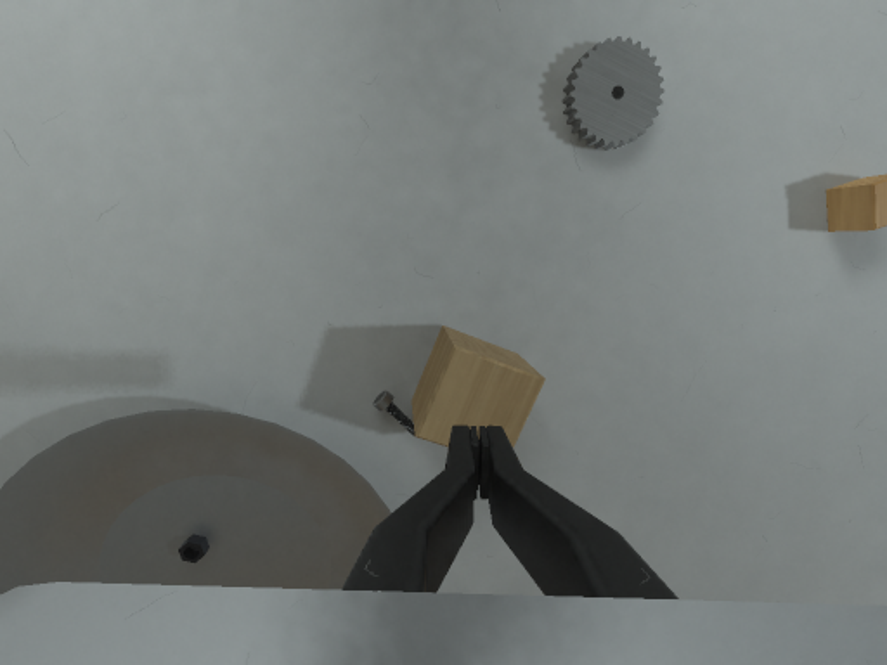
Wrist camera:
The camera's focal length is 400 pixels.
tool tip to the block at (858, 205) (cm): 26.6
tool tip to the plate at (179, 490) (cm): 19.8
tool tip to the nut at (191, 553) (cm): 21.2
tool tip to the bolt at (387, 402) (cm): 10.5
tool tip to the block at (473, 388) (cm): 6.0
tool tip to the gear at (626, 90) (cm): 19.6
